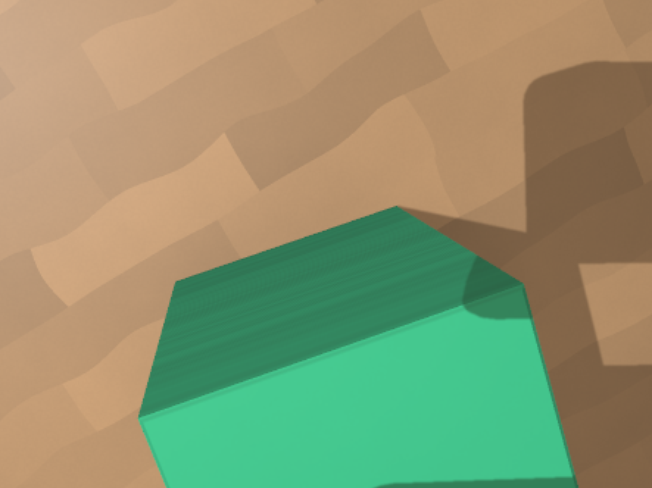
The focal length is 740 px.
Seen from the camera, the box at 358,418 lies at a depth of 12.3 centimetres.
The camera depth at the point at 427,130 is 21.2 centimetres.
Looking through the camera, the point at 359,425 is about 12.3 centimetres away.
Seen from the camera, of the point at 602,299 and the point at 454,290 the further one is the point at 602,299.
